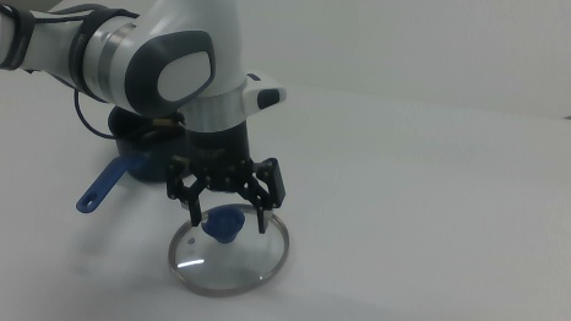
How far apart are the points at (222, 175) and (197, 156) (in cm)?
5.2
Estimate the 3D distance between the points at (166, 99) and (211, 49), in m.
0.082
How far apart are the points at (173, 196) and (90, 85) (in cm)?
23.1
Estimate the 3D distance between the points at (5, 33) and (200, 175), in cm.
31.0
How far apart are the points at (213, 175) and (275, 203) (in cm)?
8.3
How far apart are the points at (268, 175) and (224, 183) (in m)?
0.057
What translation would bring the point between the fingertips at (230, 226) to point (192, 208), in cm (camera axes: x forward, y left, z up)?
-1.0, 4.9, 2.4
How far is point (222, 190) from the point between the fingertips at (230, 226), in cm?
6.6
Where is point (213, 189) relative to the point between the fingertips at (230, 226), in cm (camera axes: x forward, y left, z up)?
-3.8, 2.1, 5.2
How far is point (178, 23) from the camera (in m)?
0.766
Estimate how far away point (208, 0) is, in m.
0.781
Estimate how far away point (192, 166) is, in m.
0.926
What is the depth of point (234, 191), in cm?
92.7
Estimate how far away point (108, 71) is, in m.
0.752
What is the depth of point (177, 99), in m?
0.764
